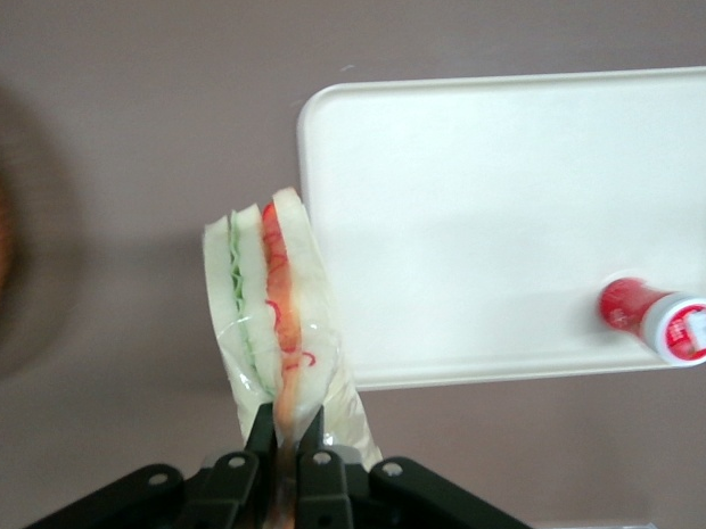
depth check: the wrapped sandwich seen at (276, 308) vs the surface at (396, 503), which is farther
wrapped sandwich seen at (276, 308)
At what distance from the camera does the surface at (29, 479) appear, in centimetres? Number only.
42.4
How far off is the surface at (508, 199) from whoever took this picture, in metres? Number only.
0.386
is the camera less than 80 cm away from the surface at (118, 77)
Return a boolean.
True
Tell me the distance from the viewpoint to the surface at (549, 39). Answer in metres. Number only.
0.364
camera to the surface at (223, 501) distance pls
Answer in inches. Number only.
3.6
